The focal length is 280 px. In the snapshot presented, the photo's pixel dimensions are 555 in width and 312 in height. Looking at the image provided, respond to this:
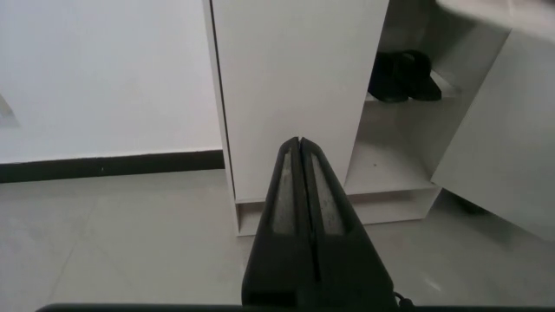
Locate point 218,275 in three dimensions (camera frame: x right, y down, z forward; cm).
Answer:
(-14.2, 27.9, 68.3)

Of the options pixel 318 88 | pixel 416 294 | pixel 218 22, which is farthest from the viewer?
pixel 416 294

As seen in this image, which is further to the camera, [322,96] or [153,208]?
[153,208]

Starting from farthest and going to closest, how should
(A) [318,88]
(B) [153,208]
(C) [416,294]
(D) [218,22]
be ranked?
(B) [153,208]
(C) [416,294]
(A) [318,88]
(D) [218,22]

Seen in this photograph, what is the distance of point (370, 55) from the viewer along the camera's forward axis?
0.449 m

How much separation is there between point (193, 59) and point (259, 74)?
343 millimetres

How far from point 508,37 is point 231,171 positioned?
1.787ft

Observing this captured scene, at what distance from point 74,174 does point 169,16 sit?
585mm

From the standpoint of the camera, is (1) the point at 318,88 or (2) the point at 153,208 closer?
(1) the point at 318,88

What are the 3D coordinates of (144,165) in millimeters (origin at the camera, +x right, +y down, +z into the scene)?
(-414, 16, 883)

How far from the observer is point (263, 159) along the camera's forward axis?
55.5 centimetres

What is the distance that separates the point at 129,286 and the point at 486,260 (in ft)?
2.938

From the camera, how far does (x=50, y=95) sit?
719 millimetres

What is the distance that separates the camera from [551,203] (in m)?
0.543

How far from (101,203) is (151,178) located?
153 millimetres

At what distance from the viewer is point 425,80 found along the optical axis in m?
0.618

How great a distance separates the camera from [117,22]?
2.062ft

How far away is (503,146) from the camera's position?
55.6cm

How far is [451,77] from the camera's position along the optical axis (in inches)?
25.18

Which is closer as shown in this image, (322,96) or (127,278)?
(322,96)

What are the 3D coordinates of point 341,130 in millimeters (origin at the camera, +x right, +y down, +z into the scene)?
(124, -57, 543)

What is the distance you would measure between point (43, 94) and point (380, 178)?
88.5 cm

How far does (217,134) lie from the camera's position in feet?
2.802
